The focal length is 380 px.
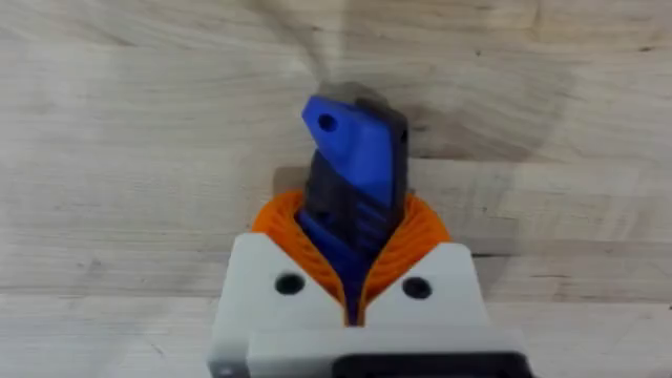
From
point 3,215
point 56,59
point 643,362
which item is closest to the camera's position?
point 56,59

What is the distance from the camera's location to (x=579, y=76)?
6.61 inches

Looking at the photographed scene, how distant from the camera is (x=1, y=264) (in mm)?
196

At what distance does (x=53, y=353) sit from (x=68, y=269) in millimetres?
65

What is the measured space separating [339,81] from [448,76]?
0.047 meters

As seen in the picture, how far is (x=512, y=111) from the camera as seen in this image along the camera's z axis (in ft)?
0.564

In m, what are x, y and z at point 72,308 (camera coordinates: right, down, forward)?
(-0.146, 0.068, 0.209)

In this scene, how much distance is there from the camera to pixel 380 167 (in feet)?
0.524

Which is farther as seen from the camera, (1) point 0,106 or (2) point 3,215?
(2) point 3,215

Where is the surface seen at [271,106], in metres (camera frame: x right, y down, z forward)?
(-0.030, -0.034, 0.168)

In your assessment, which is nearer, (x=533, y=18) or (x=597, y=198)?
(x=533, y=18)

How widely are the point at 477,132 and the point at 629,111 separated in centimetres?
7.1

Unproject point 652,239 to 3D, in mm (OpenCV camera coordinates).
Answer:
(168, 30, 206)

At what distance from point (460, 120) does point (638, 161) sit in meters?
0.094

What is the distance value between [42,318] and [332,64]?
0.210m

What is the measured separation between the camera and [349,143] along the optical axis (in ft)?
0.528

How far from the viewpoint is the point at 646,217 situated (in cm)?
20.0

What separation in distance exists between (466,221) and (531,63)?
0.261 feet

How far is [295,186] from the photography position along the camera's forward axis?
182mm

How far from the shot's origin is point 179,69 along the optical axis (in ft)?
0.525

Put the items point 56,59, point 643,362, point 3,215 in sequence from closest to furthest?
point 56,59
point 3,215
point 643,362

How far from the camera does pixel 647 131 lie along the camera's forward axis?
7.10 inches

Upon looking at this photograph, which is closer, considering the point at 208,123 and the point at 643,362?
the point at 208,123
